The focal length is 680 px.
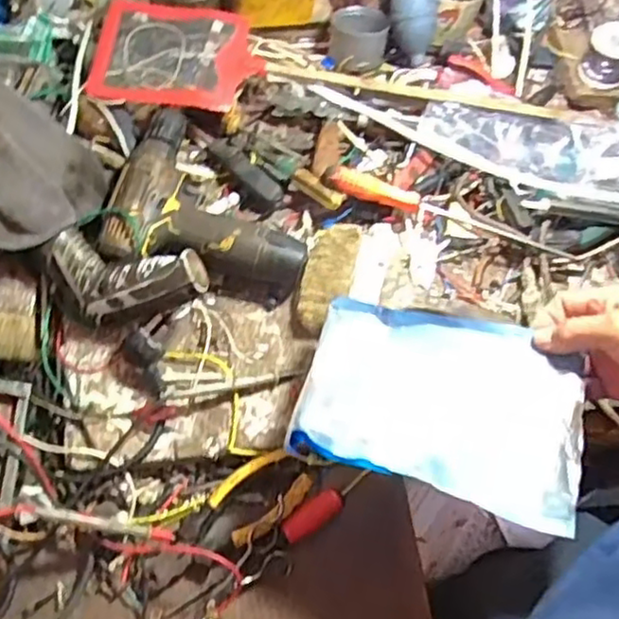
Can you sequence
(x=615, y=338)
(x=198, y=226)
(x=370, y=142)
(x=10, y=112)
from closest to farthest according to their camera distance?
(x=615, y=338) → (x=10, y=112) → (x=198, y=226) → (x=370, y=142)

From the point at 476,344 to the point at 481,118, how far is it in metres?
0.312

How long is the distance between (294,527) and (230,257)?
24.3cm

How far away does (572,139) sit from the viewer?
2.570 feet

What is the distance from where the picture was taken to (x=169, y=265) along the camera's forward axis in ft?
1.925

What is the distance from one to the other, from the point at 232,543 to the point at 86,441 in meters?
0.149

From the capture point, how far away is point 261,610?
56.4cm

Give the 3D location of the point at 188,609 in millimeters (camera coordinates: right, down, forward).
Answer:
(-99, 240, 558)

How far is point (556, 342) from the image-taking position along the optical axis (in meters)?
0.540

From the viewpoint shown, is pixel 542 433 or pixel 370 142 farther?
pixel 370 142

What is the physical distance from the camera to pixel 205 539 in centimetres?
57.3

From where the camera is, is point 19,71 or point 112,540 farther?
point 19,71

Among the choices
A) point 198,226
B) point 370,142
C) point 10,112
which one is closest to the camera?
point 10,112

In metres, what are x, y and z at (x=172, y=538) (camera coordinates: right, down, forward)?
(-0.115, 0.188, 0.569)

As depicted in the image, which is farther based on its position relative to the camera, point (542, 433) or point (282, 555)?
point (282, 555)

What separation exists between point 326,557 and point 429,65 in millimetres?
576

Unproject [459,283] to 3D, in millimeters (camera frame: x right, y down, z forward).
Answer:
(148, -28, 703)

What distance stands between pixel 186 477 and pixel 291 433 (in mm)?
133

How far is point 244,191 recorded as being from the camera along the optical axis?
710 mm

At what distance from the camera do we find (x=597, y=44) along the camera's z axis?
0.809 m

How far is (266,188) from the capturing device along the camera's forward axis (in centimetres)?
69.8

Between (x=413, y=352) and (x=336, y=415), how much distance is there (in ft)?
0.285

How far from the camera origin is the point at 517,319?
685mm
